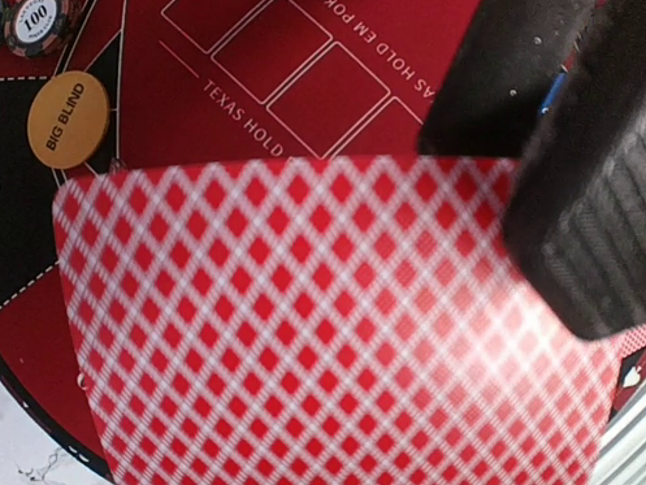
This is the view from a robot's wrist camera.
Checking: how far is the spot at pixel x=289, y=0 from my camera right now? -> Depth: 7.4 in.
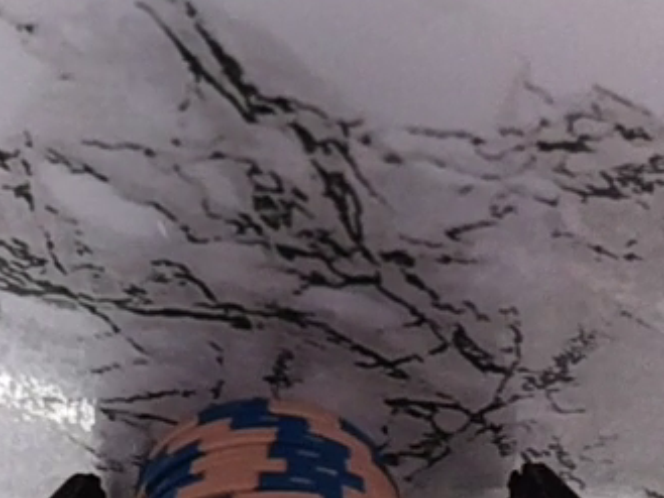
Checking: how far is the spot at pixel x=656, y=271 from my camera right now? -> Depth: 3.8 in.
